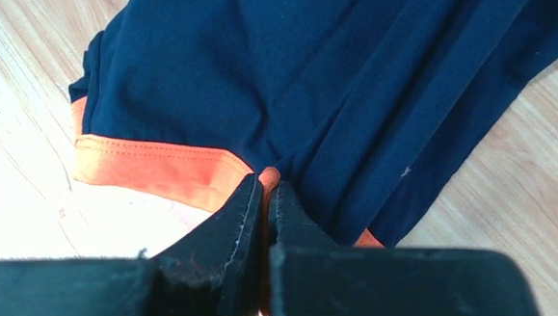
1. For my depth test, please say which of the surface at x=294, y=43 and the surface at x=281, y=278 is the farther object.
the surface at x=294, y=43
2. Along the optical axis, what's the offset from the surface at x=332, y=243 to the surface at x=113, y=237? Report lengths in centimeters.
13.2 centimeters
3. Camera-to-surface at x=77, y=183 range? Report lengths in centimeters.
22.5 centimeters
